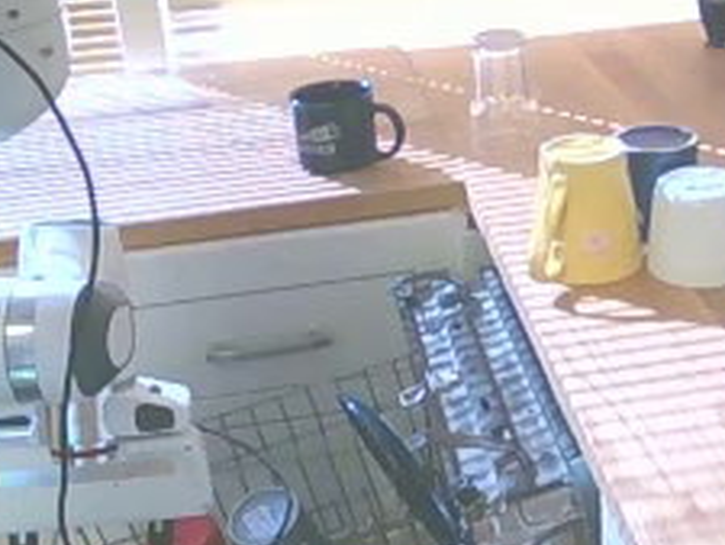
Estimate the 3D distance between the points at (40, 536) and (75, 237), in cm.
26.2
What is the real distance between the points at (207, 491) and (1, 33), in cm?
44.2
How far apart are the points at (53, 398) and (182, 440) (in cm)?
14.0
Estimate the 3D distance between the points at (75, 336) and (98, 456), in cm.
16.4
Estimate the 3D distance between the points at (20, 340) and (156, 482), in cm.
20.6
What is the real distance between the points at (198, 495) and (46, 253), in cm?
24.3
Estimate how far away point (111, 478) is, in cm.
103.6
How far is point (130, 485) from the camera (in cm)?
104.0
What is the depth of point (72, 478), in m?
1.030
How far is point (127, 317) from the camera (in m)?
0.967
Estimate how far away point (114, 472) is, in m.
1.039
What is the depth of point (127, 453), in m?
1.035
